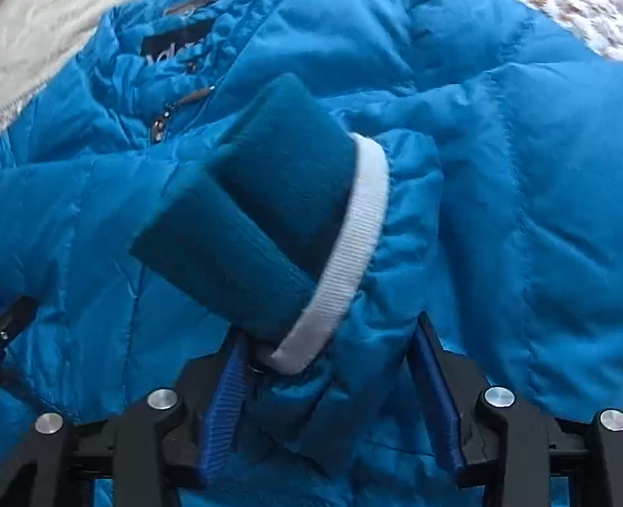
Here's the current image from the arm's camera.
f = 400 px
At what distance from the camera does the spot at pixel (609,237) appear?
10.4 centimetres

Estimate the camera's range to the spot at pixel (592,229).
10.8 centimetres

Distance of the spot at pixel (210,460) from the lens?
7.1 centimetres

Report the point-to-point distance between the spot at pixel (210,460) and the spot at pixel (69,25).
49.3 centimetres

